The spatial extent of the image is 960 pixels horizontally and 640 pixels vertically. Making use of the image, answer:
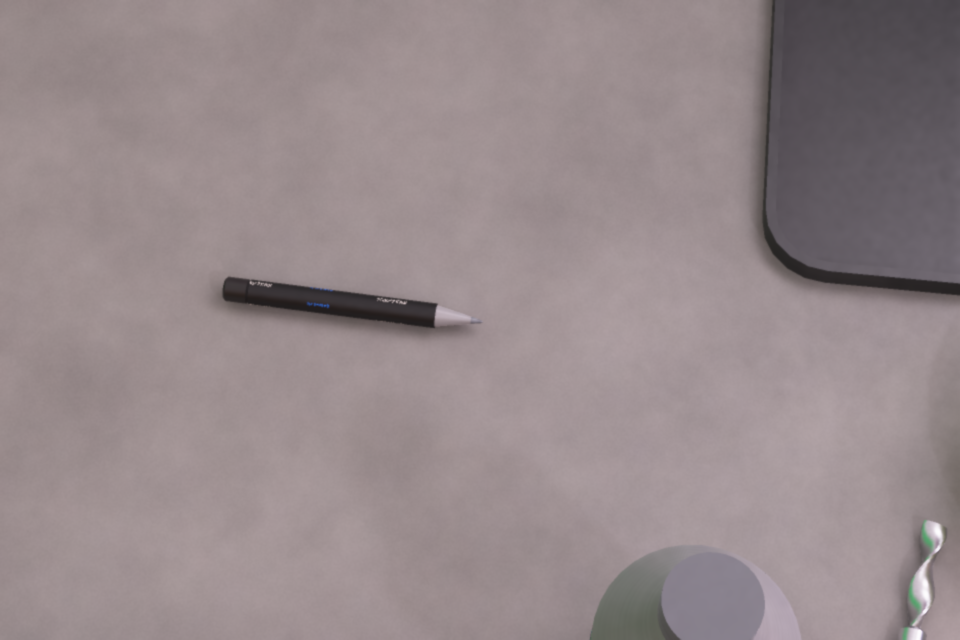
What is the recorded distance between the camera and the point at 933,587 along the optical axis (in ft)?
2.279

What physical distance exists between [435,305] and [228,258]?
8.8cm

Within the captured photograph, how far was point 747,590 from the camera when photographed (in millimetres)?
545

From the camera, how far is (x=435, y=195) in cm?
77.2

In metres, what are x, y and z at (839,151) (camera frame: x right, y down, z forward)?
(0.149, -0.070, 0.778)

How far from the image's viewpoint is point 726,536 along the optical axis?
709mm

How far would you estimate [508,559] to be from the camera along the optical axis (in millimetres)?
705

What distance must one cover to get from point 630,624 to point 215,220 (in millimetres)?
283

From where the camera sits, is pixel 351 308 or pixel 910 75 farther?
pixel 910 75

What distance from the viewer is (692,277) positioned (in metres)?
0.756

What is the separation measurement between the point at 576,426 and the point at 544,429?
0.041 ft

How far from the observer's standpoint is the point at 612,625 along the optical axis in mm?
578

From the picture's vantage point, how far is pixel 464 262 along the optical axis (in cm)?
75.9

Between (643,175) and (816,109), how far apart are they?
0.260ft

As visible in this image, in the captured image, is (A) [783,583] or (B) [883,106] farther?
(B) [883,106]

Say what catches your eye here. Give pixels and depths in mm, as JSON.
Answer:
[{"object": "pen", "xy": [341, 303], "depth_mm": 740}]

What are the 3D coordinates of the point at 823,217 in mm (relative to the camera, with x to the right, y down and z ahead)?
(140, -42, 765)

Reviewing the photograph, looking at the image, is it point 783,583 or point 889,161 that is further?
point 889,161
